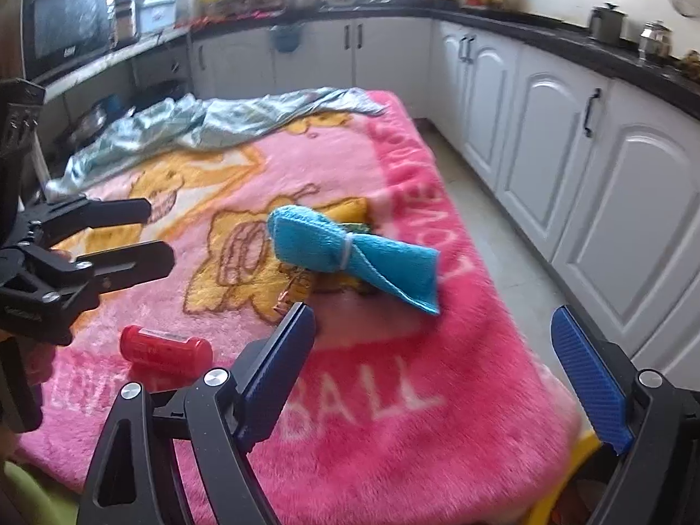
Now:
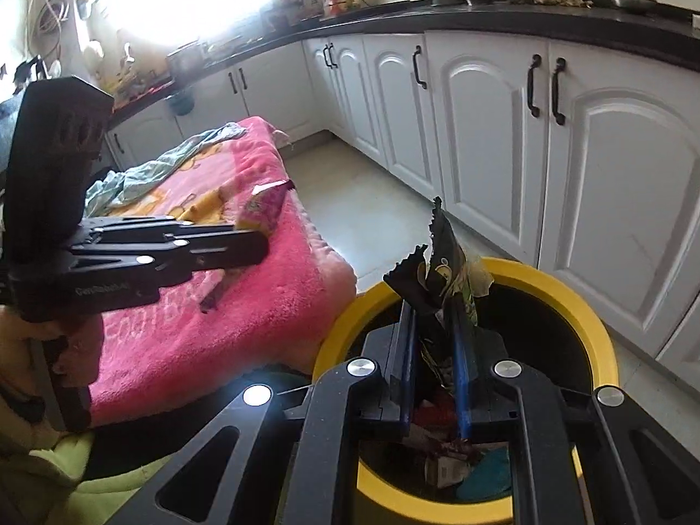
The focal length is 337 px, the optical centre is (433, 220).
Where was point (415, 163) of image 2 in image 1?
[533, 202]
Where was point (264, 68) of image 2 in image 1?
[384, 33]
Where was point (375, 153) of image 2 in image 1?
[484, 168]
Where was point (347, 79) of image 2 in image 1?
[480, 80]
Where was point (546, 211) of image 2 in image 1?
[670, 318]
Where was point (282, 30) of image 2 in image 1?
[412, 1]
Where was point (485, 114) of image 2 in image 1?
[652, 197]
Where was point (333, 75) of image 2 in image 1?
[462, 70]
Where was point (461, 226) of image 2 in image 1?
[558, 284]
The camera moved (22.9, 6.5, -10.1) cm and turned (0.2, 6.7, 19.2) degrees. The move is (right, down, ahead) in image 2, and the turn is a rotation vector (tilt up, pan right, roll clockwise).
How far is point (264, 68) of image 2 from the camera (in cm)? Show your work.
Match in image 1: (384, 33)
Lens distortion: too large to triangulate
Depth: about 156.7 cm
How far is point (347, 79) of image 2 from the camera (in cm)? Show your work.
Match in image 1: (480, 80)
Lens distortion: too large to triangulate
Depth: about 134.6 cm
